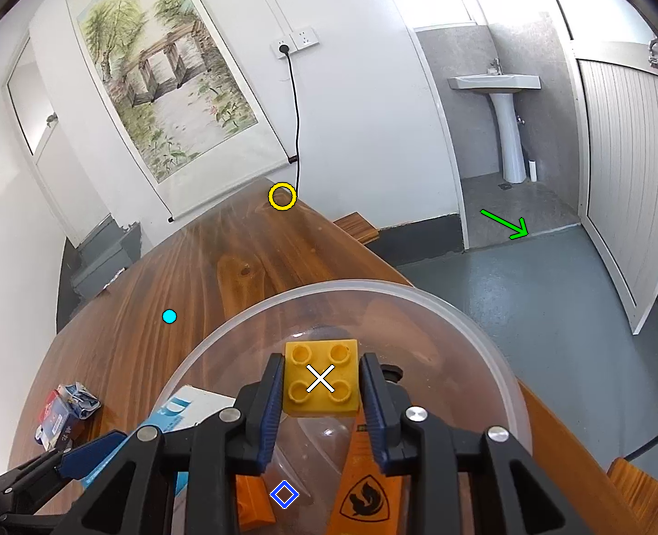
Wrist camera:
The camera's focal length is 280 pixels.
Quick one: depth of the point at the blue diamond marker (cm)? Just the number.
11.6
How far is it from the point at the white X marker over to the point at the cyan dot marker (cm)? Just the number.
30.9
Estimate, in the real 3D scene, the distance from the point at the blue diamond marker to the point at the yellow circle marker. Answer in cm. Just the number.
48.9
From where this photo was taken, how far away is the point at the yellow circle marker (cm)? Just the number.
52.4
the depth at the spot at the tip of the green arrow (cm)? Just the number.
122.2
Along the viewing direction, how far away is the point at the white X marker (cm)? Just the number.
10.3
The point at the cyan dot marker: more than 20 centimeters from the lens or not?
Yes
